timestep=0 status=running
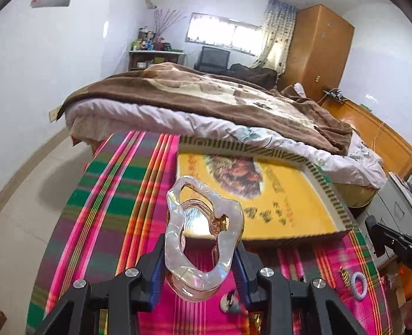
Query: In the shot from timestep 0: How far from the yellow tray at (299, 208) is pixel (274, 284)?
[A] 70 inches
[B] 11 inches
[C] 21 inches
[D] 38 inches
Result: B
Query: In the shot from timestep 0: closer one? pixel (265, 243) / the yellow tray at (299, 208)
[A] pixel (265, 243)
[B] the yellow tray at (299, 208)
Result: A
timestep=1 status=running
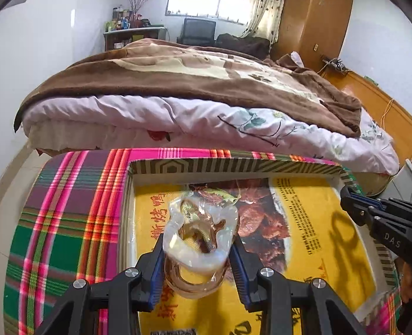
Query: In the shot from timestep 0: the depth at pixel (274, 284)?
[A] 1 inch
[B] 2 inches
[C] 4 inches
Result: B
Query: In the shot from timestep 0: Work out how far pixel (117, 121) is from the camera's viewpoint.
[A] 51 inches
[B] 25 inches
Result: B
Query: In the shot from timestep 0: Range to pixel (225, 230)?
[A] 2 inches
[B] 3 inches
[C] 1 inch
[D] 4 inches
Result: D
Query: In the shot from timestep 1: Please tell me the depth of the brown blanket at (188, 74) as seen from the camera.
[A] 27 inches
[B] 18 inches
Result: A
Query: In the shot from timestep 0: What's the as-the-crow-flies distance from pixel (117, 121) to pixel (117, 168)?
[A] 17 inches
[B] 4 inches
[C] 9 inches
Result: A
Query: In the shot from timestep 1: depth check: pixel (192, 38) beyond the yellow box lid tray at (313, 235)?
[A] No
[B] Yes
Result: B
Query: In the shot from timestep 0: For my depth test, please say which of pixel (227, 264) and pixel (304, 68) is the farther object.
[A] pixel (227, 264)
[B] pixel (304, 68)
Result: B
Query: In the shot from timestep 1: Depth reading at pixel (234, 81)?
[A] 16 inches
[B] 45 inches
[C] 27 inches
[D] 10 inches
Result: C
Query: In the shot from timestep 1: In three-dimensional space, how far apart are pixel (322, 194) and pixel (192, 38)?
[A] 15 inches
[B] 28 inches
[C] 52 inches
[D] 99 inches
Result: D
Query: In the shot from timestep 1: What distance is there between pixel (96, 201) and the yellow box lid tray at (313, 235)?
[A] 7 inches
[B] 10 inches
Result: B
